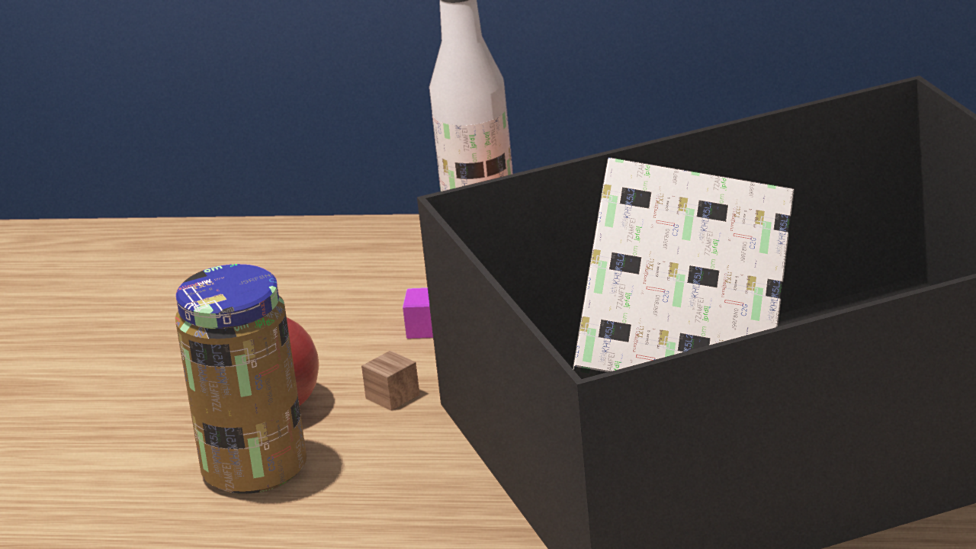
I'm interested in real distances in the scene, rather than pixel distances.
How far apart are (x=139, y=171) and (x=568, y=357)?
0.701m

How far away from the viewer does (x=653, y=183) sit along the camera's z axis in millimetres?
1715

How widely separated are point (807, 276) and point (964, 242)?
0.123 m

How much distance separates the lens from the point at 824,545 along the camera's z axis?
5.438ft

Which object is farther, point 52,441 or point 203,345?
point 52,441

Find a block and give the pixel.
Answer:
(390, 380)

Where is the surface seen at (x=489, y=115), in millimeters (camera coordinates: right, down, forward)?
(1, -127, 2030)

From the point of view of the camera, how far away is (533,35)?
7.584 ft

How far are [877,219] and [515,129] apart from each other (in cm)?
51.4

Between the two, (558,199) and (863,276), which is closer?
(558,199)

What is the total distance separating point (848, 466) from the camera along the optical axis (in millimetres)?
1637

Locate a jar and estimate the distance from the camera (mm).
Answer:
(240, 378), 1733 mm

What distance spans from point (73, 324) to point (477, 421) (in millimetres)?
418

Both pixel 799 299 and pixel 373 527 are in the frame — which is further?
pixel 799 299

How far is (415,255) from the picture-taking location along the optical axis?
208.8cm

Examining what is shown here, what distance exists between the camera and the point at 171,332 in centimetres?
200.7

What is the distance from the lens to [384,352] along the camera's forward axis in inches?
76.60

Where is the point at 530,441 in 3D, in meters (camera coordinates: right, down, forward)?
(0.028, 0.110, 1.665)

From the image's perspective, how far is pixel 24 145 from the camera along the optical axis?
2.447 m
